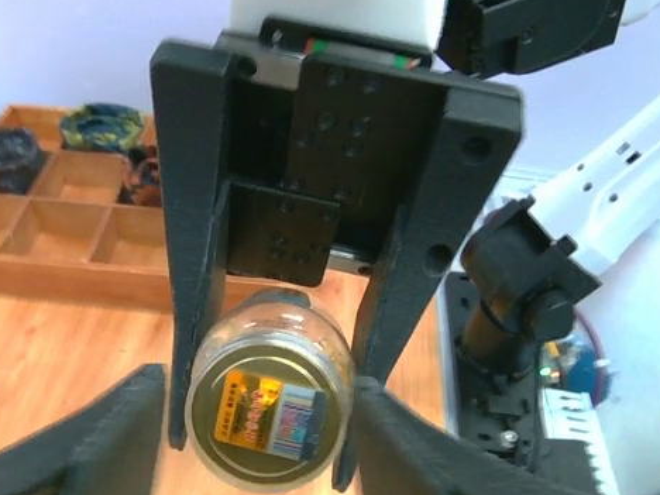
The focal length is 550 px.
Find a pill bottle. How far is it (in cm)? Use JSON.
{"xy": [268, 404], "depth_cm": 13.3}
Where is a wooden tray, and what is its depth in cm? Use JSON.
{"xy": [61, 241], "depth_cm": 56.3}
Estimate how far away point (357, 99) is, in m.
0.153
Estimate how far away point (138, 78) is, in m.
0.682
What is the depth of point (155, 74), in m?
0.144
